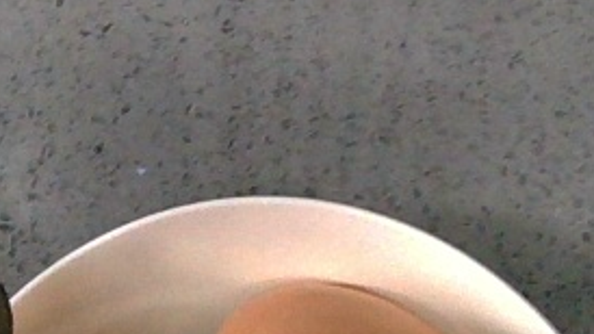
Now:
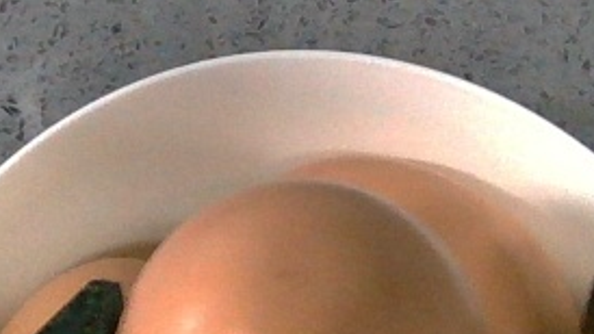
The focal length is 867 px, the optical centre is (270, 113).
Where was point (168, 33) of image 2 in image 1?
[146, 152]
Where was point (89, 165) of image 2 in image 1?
[78, 301]
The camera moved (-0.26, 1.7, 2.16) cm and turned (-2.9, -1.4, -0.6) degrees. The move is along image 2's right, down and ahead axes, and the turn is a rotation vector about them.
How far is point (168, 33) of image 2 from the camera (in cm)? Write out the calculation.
Same point in image 1: (146, 152)
Lens distortion: small
Corrected for the turn = (146, 152) rotated by (2.9, 1.4, 0.6) degrees = (167, 107)
Parallax in y = 107 - 33 = 74 px
Pixels from centre = 107 - 113 = -6 px
Depth = (focal length * move down - pixels from centre * move ahead) / parallax = (867 * 1.7 - (-6) * 2.16) / 74 = (1473.9 - (-12.96)) / 74 = 1486.86 / 74 = 20.1 cm
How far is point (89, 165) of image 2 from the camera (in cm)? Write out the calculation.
Same point in image 1: (78, 301)
Lens distortion: small
Corrected for the turn = (78, 301) rotated by (2.9, 1.4, 0.6) degrees = (100, 253)
Parallax in y = 253 - 165 = 88 px
Pixels from centre = 253 - 113 = 140 px
Depth = (focal length * move down - pixels from centre * move ahead) / parallax = (867 * 1.7 - 140 * 2.16) / 88 = (1473.9 - 302.4) / 88 = 1171.5 / 88 = 13.3 cm
